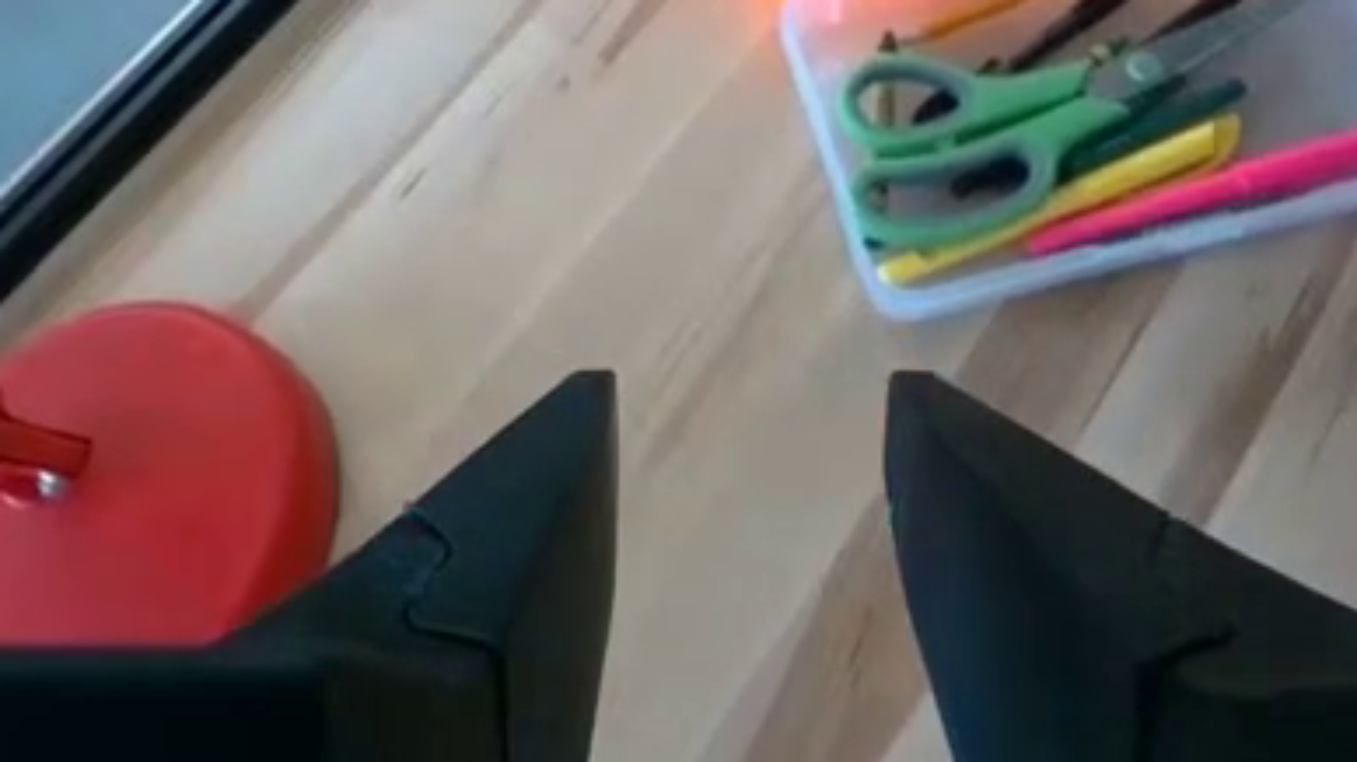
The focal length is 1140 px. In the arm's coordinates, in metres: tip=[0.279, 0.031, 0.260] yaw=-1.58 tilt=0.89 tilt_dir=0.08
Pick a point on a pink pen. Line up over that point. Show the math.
Pink pen: at (1334, 159)
Spot straight below the gripper: (788, 750)
Offset right in the image ≈ 0.195 m
Offset up in the image ≈ 0.181 m
Image right, in the arm's axes = (cos(yaw), sin(yaw)) = (cos(-1.58), sin(-1.58)) = (-0.009, -1.000)
Image up, in the arm's axes = (-sin(yaw), cos(yaw)) = (1.000, -0.009)
Move = offset right * image right + offset up * image up = 0.195 * (-0.009, -1.000) + 0.181 * (1.000, -0.009) = (0.179, -0.197) m
Target = tip + move = (0.279, 0.031) + (0.179, -0.197) = (0.458, -0.166) m
Distance to move = sqrt(0.179^2 + (-0.197)^2) = 0.266 m
Lined up before moving (within 0.02 m)? 0.266 >= 0.02, so no
